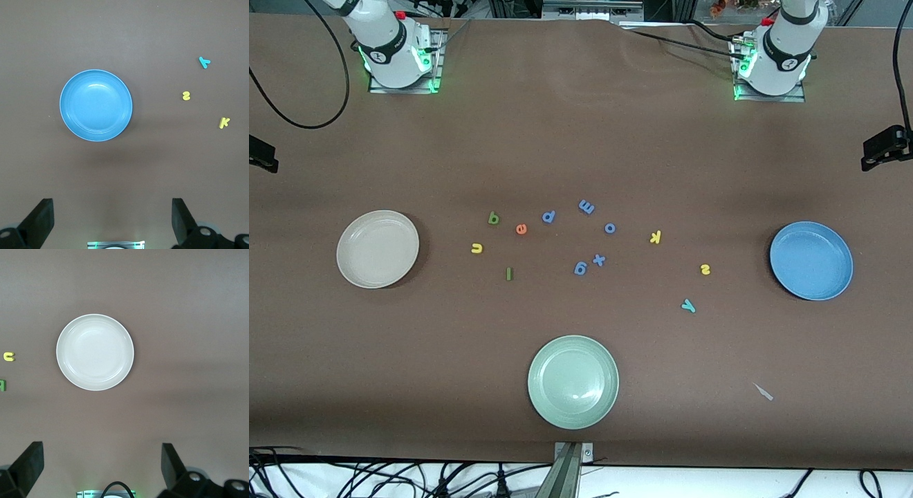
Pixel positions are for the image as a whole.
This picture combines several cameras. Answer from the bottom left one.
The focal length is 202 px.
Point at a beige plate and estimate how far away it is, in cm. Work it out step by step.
Pixel: (95, 352)
Edge pixels: (56, 352), (134, 352)
Span in the image = 134 - 56 = 78 px
True span ≈ 20.0 cm
Distance = focal length · true span / span in the image = 202 · 20.0 / 78 = 51.8 cm
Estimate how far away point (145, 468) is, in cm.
63.4
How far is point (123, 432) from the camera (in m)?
0.600
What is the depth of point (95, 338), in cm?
52.4
